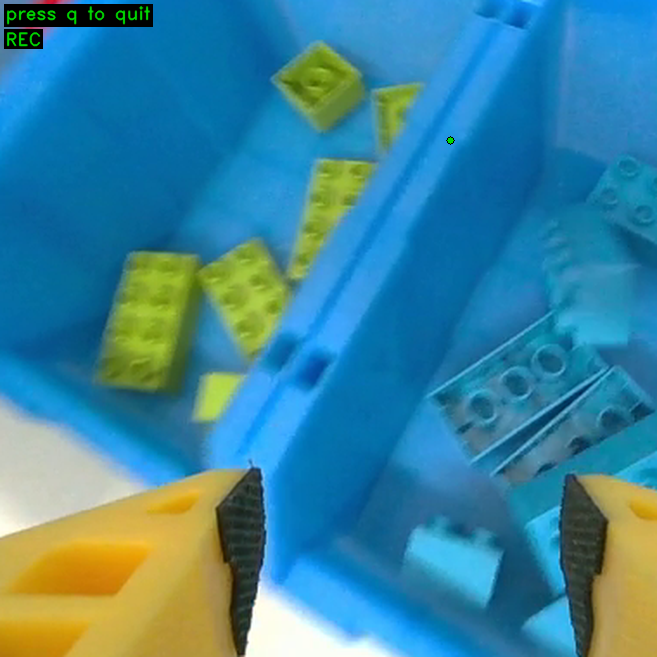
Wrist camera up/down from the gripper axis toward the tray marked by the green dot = up
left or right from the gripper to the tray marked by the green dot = right
